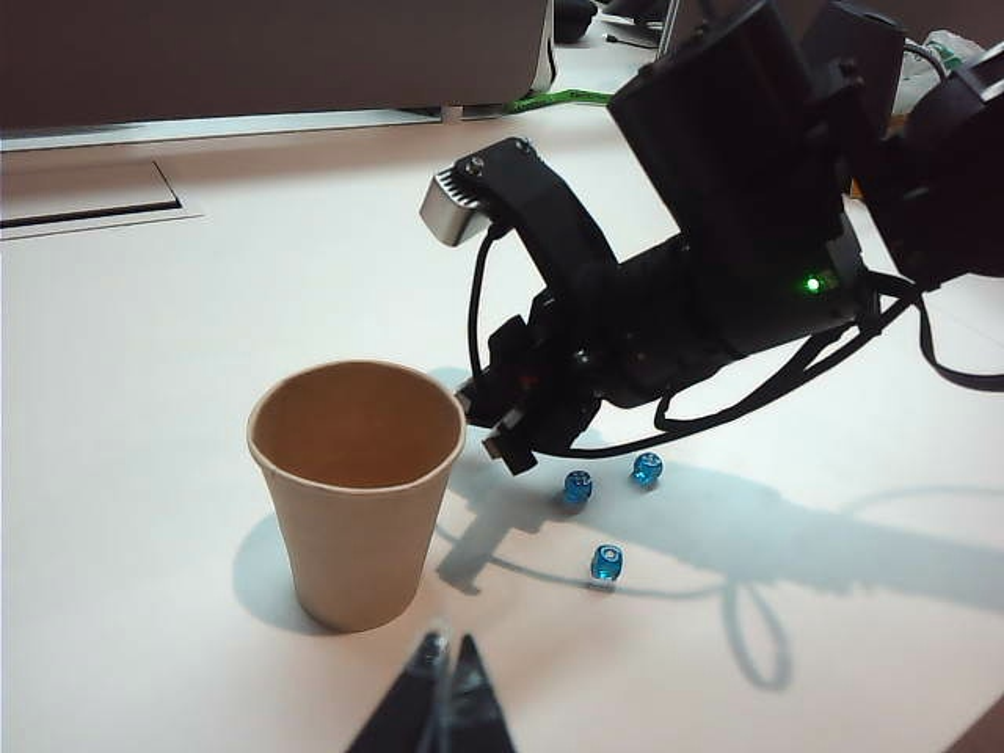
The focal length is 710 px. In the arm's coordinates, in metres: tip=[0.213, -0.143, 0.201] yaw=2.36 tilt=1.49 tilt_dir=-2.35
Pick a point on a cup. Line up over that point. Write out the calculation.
Cup: pixel (353, 440)
Spot straight below the gripper: below the picture
Offset right in the picture ≈ -0.053 m
Offset up in the picture ≈ 0.178 m
Picture right, in the arm's axes = (cos(yaw), sin(yaw)) = (cos(2.36), sin(2.36)) = (-0.710, 0.704)
Picture up, in the arm's axes = (-sin(yaw), cos(yaw)) = (-0.704, -0.710)
Move = offset right * picture right + offset up * picture up = -0.053 * (-0.710, 0.704) + 0.178 * (-0.704, -0.710) = (-0.088, -0.164) m
Target = tip + move = (0.213, -0.143) + (-0.088, -0.164) = (0.125, -0.307) m
Distance to move = sqrt((-0.088)^2 + (-0.164)^2) = 0.186 m
Lined up before moving (within 0.02 m)? 0.186 >= 0.02, so no
